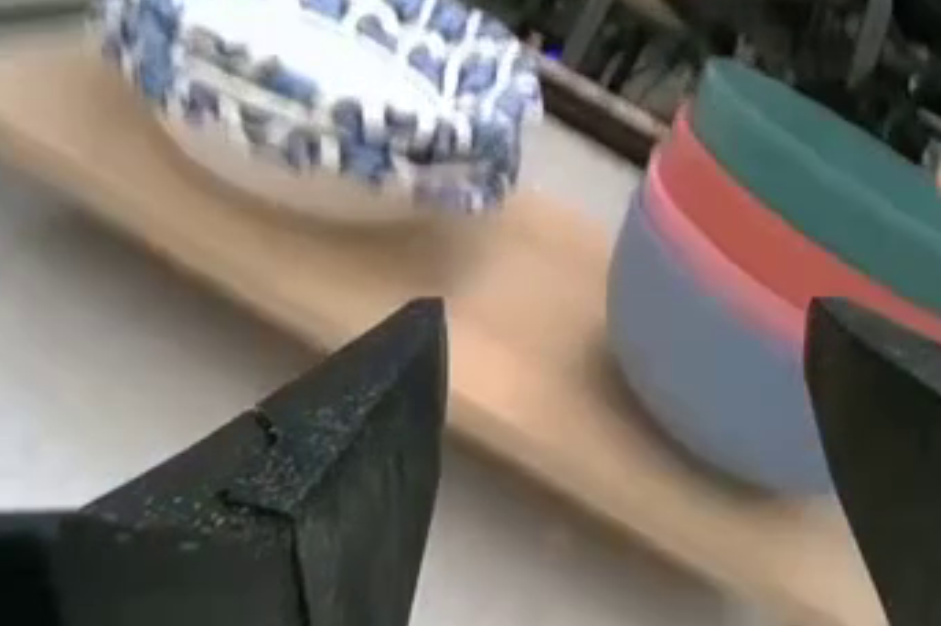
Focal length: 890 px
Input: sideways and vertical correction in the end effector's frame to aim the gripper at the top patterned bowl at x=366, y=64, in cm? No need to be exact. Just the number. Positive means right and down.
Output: [-10, 4]
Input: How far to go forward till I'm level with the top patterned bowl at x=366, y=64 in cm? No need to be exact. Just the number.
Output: 32
